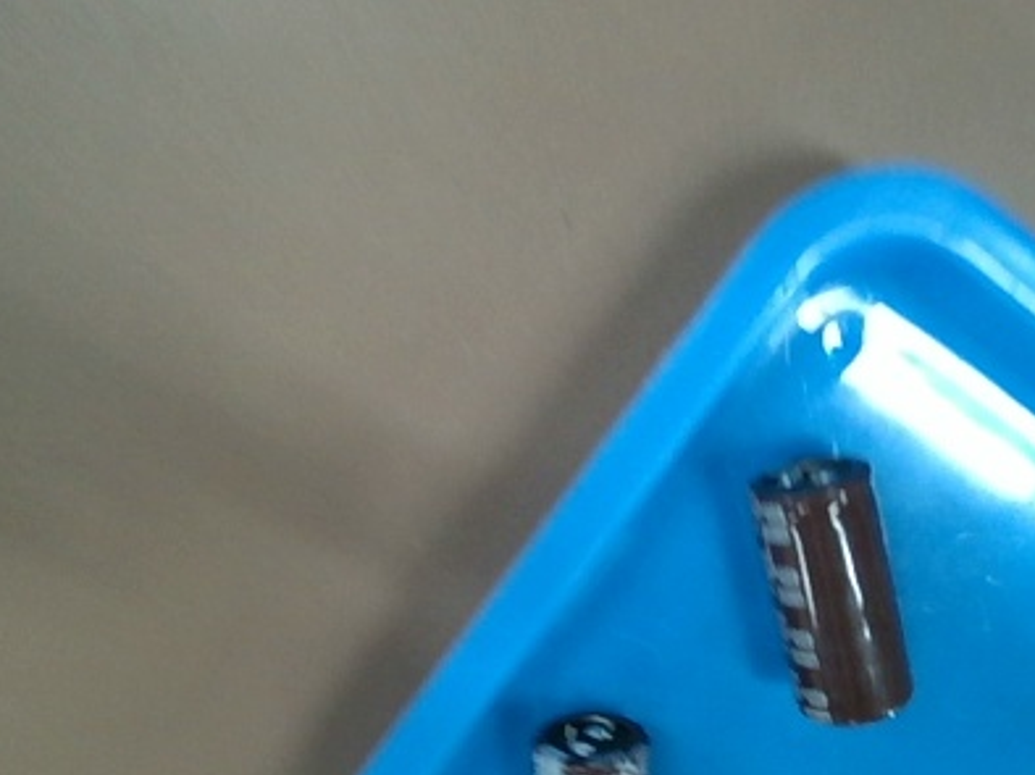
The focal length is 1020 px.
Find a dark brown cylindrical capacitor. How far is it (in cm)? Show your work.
Location: (818, 516)
Opposite edges: (806, 460), (859, 722)
Apparent size = √((859 - 806)² + (722 - 460)²) = 267 px
Actual size ≈ 6.5 cm
Depth = focal length × actual size / apparent size = 1020 × 6.5 / 267 = 24.8 cm
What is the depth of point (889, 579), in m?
0.245
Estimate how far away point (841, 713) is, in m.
0.248
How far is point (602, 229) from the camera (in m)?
0.247
